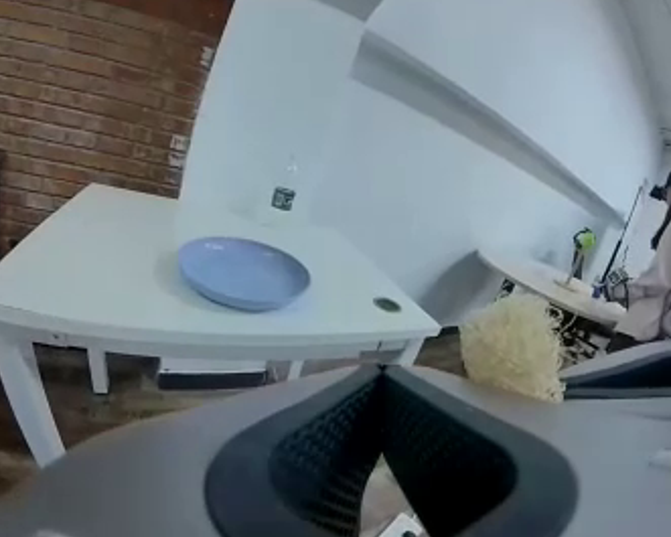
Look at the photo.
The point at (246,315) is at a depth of 0.490 meters.
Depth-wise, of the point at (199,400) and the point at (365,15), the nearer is the point at (365,15).
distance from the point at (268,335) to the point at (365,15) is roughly 0.972 meters
